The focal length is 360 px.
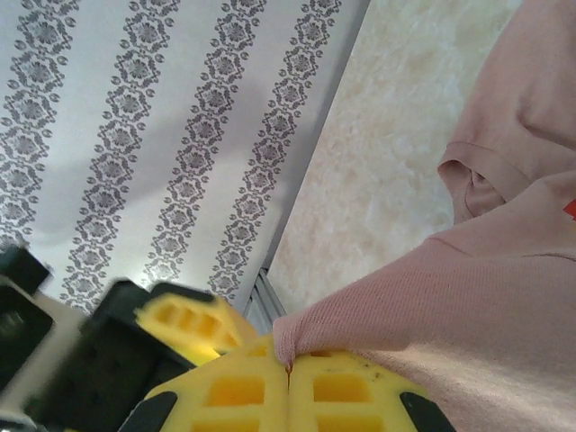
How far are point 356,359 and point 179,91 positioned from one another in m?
0.636

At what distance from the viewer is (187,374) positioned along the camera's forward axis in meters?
0.070

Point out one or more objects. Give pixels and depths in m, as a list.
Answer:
- t-shirt (432,315): 0.090 m

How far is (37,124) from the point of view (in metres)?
0.569

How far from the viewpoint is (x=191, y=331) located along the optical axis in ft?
0.550

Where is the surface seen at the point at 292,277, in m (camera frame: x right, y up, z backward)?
(0.008, -0.103, -0.634)

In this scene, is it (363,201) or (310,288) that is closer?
(363,201)

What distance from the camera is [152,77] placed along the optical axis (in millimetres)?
601

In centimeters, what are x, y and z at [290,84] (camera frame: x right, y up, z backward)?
(0.4, 26.0, -67.7)

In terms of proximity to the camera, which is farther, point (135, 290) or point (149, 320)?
point (135, 290)

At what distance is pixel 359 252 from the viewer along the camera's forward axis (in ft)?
1.552

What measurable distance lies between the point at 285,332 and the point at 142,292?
134 mm

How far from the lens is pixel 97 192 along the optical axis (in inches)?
24.86

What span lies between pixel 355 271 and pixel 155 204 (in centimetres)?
40.7

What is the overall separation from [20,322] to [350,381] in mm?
147

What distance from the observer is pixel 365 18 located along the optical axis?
624 mm

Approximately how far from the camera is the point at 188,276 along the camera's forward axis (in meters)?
0.740

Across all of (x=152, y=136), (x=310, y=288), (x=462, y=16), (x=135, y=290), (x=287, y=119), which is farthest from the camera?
(x=287, y=119)
